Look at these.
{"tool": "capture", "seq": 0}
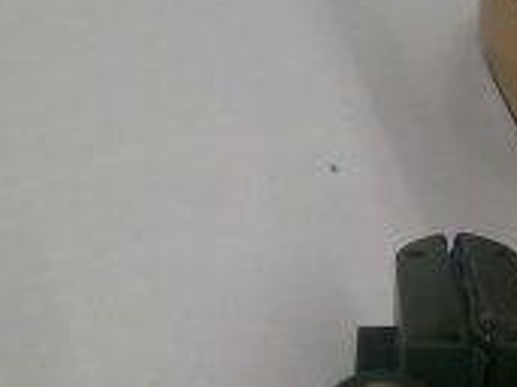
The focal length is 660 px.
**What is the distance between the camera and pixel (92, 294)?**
Depth: 13.5 centimetres.

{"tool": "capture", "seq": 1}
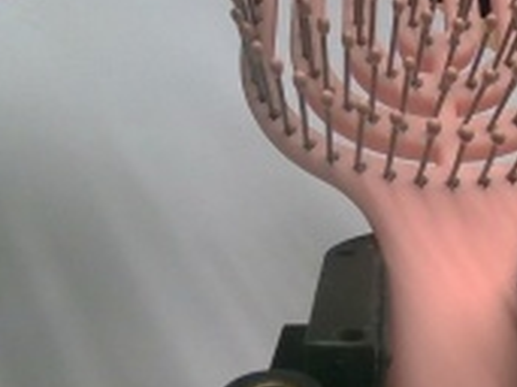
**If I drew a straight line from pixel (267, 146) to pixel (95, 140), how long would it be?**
That's roughly 7.3 centimetres.

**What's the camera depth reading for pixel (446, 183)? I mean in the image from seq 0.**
14.6 centimetres or so.

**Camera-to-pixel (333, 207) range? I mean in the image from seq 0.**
Maybe 14.3 centimetres.

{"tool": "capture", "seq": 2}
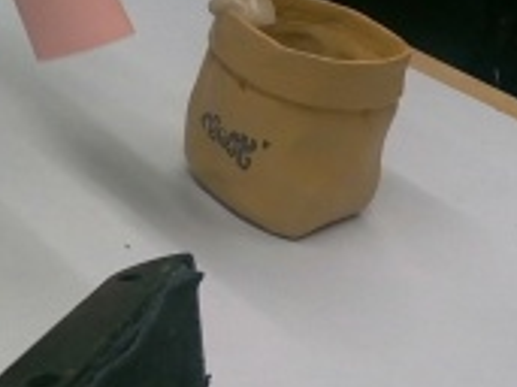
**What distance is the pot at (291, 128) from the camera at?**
The depth is 24.5 centimetres.

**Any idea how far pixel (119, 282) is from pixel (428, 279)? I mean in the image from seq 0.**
Roughly 6.9 centimetres in a straight line.

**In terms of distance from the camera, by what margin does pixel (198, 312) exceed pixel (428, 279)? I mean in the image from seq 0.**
It's 4.3 centimetres deeper.

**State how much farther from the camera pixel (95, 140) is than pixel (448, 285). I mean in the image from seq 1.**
20.2 centimetres.

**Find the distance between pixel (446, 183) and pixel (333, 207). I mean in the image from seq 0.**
approx 2.7 centimetres

